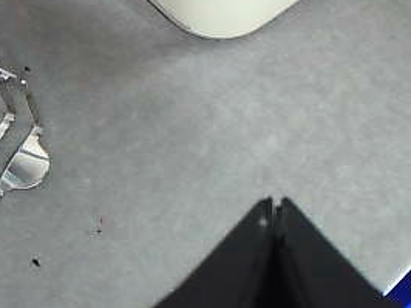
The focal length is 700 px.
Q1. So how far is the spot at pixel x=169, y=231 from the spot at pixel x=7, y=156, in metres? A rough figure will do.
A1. 0.11 metres

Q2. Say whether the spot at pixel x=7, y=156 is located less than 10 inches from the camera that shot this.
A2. No

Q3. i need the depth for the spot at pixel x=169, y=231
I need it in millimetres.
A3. 443 millimetres

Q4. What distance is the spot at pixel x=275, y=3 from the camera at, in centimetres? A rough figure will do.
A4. 43 centimetres

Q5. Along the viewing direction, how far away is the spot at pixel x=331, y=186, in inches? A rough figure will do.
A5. 18 inches

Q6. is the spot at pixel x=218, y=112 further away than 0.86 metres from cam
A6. No

